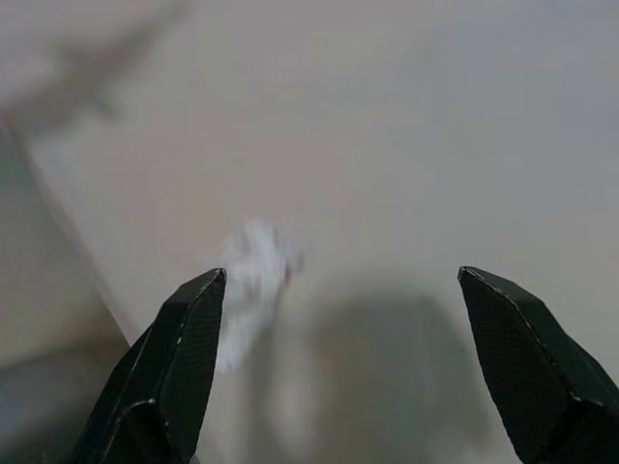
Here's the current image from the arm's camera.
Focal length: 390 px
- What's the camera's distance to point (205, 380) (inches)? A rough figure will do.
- 3 inches.
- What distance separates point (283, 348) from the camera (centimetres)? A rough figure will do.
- 15 centimetres.
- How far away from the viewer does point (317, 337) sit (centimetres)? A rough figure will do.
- 15 centimetres.
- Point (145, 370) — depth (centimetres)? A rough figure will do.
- 7 centimetres.
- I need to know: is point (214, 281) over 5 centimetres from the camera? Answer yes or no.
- Yes.
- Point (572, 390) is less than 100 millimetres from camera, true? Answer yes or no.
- Yes.
